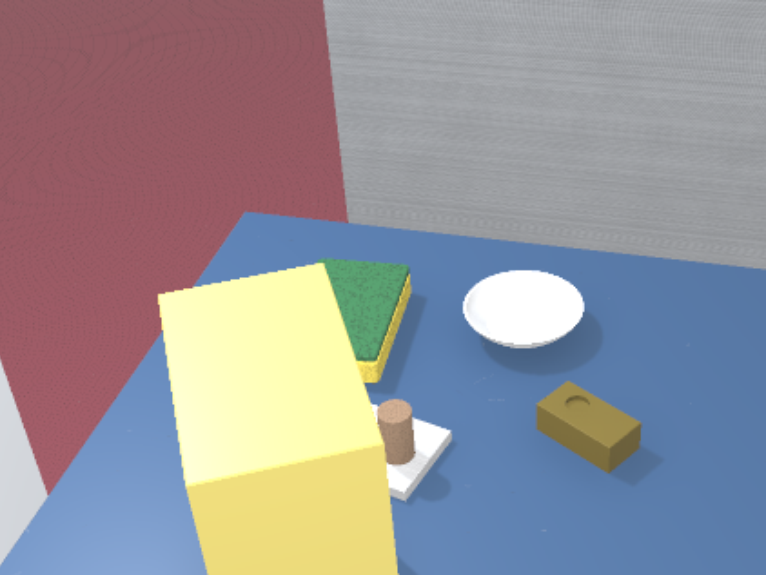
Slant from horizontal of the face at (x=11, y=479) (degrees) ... 90°
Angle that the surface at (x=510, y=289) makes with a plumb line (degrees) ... 45°
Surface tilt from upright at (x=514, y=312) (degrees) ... 89°
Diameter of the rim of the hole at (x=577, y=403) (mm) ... 16 millimetres
